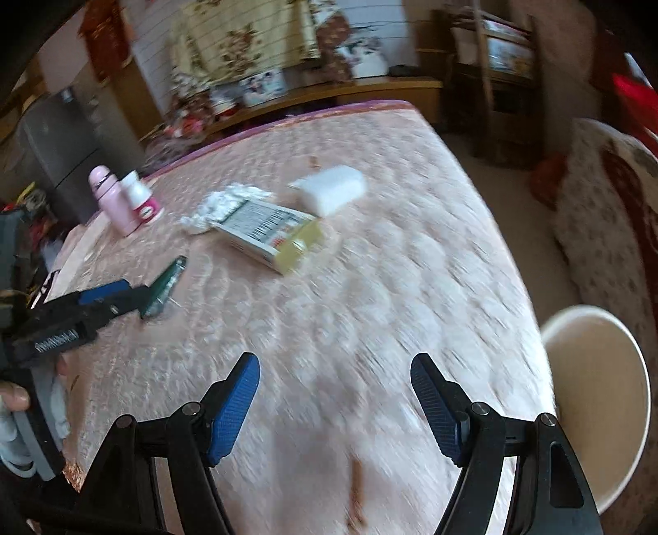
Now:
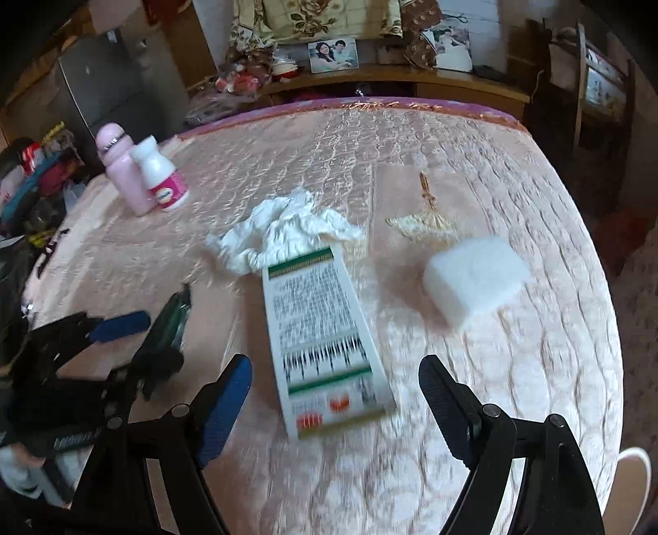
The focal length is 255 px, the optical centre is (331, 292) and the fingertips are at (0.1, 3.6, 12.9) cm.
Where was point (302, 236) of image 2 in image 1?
[235, 199]
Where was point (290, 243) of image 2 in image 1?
[229, 204]
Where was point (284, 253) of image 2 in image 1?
[227, 210]
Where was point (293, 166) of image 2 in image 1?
[232, 175]
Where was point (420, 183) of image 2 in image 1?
[311, 161]
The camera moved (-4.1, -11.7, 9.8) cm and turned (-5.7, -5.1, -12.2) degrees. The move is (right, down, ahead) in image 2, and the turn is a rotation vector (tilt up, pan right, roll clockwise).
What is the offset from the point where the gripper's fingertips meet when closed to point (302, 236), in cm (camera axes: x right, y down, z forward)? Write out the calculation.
In image 1: (235, 199)
Lens distortion: too large to triangulate
Estimated depth ≈ 16.2 cm
Right of the camera = (x - centre x) × depth / focal length = (302 - 331) × 16.2 / 255 = -1.8 cm
Down from the camera = (y - centre y) × depth / focal length = (236 - 292) × 16.2 / 255 = -3.6 cm
From the fingertips = (right, down, depth) - fingertips = (-1.8, -3.6, 16.2) - (0.1, 3.6, 12.9) = (-1.9, -7.2, 3.3) cm
If I closed now, would that point be between the fingertips? no
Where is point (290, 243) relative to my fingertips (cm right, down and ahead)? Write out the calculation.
In image 1: (229, 204)
Lens distortion: too large to triangulate
Estimated depth ≈ 15.9 cm
Right of the camera = (x - centre x) × depth / focal length = (290 - 331) × 15.9 / 255 = -2.6 cm
Down from the camera = (y - centre y) × depth / focal length = (243 - 292) × 15.9 / 255 = -3.1 cm
From the fingertips = (right, down, depth) - fingertips = (-2.6, -3.1, 15.9) - (0.1, 3.6, 12.9) = (-2.7, -6.7, 3.0) cm
If I closed now, would that point be between the fingertips? no
